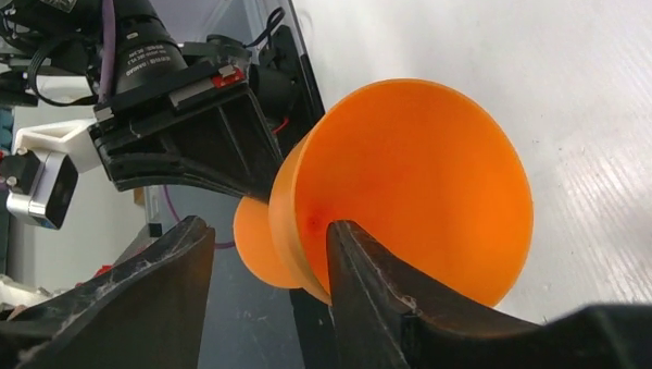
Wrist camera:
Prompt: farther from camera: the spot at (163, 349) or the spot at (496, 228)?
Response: The spot at (496, 228)

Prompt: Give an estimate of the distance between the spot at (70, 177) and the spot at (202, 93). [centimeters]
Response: 10.1 cm

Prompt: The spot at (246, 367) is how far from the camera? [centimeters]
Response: 64.6 cm

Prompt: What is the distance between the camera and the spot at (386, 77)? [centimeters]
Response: 48.3 cm

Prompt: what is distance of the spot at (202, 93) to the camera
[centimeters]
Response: 28.0 cm

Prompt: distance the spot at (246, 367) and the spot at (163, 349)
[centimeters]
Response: 61.3 cm

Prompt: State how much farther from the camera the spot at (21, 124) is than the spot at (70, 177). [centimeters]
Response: 207.3 cm

